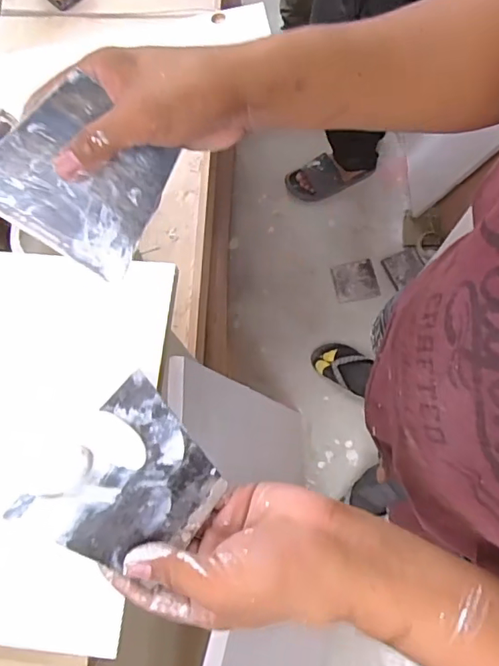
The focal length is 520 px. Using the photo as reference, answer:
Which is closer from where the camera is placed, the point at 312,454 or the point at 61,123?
the point at 61,123

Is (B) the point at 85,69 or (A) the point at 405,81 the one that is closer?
(B) the point at 85,69

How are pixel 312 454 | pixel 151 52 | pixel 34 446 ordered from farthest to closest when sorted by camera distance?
pixel 312 454 → pixel 34 446 → pixel 151 52

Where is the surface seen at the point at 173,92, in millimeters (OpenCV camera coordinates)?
(-41, -129, 267)

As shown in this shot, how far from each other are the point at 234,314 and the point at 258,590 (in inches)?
48.90

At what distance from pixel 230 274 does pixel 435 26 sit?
4.082 feet

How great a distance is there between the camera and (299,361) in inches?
56.93

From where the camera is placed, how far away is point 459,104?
1.141 feet

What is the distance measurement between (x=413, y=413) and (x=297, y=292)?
118.3 cm

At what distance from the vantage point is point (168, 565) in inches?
12.33

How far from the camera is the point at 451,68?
32.9 cm

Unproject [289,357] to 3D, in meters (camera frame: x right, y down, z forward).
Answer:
(0.112, 0.064, 1.452)

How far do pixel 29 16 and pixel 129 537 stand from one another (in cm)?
129.7

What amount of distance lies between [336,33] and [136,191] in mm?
158

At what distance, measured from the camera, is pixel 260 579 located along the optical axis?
0.29m

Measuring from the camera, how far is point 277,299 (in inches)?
60.02

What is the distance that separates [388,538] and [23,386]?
360 millimetres

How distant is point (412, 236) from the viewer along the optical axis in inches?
59.96

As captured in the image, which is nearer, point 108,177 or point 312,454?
point 108,177

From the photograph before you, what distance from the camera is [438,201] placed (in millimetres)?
1512

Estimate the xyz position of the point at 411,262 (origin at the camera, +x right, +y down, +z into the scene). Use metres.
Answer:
(0.469, -0.205, 1.472)

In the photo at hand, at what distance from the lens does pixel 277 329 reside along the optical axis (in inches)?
58.69

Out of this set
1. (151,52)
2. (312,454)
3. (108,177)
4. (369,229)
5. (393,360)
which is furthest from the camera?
(369,229)
